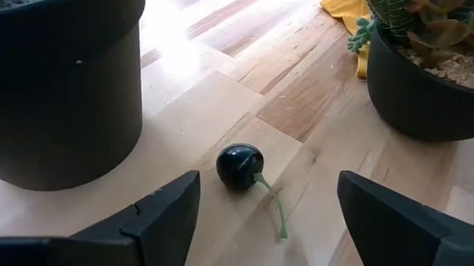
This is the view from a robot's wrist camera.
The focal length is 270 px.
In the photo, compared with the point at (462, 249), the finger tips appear higher.
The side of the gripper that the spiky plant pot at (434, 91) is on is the right.
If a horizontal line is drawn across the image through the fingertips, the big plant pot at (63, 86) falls above it.
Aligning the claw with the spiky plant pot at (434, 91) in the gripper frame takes 0.088 metres right and 0.030 metres up.
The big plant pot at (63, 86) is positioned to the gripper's left.
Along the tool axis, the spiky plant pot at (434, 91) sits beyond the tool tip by 0.045 metres.
